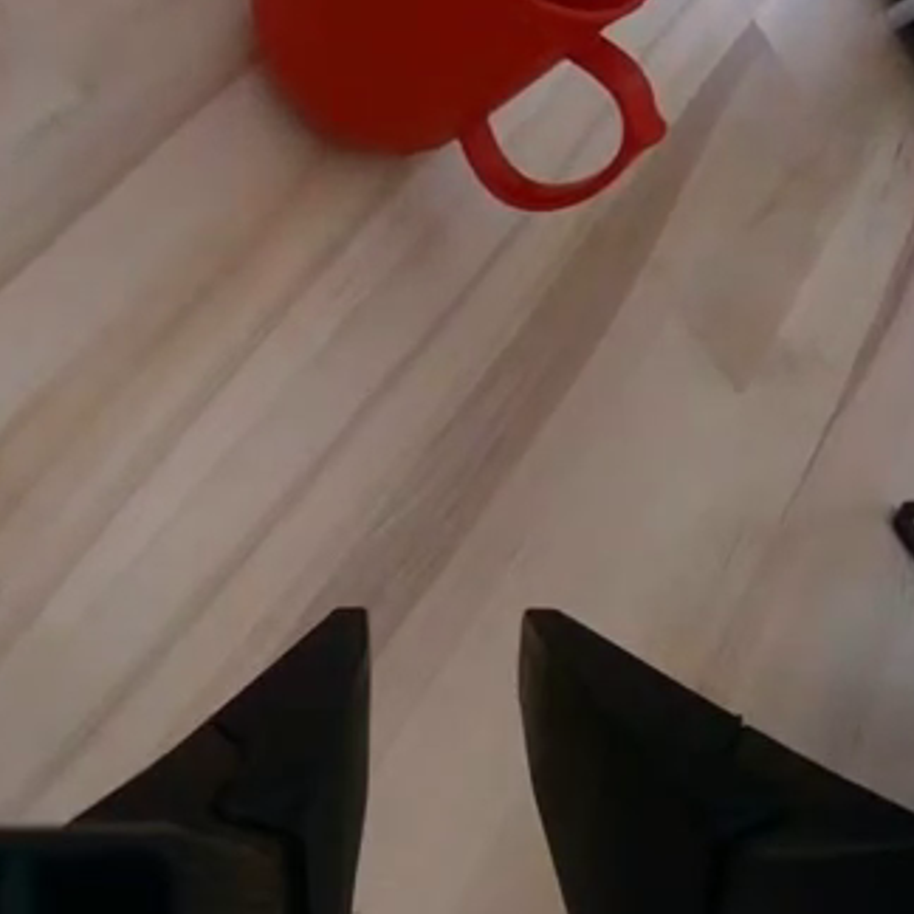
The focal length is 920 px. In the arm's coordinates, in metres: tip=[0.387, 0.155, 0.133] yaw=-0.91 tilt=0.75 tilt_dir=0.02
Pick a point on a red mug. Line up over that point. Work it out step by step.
Red mug: pixel (401, 60)
Spot straight below the gripper: (143, 689)
Error right in the image ≈ 0.044 m
Error up in the image ≈ 0.162 m
Image right, in the arm's axes = (cos(yaw), sin(yaw)) = (cos(-0.91), sin(-0.91)) = (0.614, -0.790)
Image up, in the arm's axes = (-sin(yaw), cos(yaw)) = (0.790, 0.614)
Move = error right × image right + error up × image up = 0.044 × (0.614, -0.790) + 0.162 × (0.790, 0.614) = (0.155, 0.065) m
Goal = tip + move = (0.387, 0.155) + (0.155, 0.065) = (0.542, 0.220) m
Length of the move = √(0.155² + 0.065²) = 0.168 m
Lined up before the move (within 0.02 m)? 0.168 ≥ 0.02, so no
